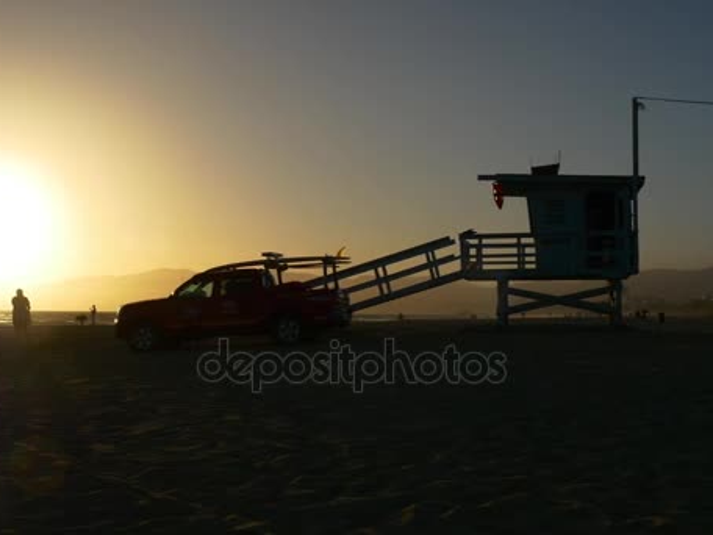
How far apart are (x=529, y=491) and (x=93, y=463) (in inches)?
150

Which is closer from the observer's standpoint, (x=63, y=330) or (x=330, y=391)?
(x=330, y=391)

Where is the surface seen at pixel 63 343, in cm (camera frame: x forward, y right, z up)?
(2603, -870, -225)

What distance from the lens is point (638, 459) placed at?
7626 mm

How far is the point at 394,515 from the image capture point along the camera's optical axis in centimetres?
584

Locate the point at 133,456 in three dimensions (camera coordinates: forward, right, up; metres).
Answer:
(8.09, -2.05, -1.74)

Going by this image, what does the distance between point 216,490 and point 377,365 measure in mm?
10356

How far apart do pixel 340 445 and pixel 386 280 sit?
18.7 meters

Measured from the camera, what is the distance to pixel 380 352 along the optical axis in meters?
19.6

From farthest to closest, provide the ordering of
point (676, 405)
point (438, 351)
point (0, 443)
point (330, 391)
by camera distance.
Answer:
point (438, 351) → point (330, 391) → point (676, 405) → point (0, 443)

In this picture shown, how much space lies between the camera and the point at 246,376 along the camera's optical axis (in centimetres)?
1532

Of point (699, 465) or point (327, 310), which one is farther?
point (327, 310)

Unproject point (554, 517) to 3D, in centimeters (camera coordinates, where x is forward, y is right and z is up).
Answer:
(574, 129, -163)

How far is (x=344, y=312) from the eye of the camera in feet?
75.2

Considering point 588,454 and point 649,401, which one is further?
point 649,401

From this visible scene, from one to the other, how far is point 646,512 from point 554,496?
2.22 feet

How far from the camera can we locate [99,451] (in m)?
8.33

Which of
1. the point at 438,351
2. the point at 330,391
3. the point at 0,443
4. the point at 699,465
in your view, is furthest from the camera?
the point at 438,351

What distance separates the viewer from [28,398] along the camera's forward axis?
12498 mm

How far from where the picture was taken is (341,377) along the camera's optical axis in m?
14.8

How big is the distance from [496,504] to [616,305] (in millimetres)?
23990

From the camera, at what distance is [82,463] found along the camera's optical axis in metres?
7.73

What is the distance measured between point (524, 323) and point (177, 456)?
2548cm
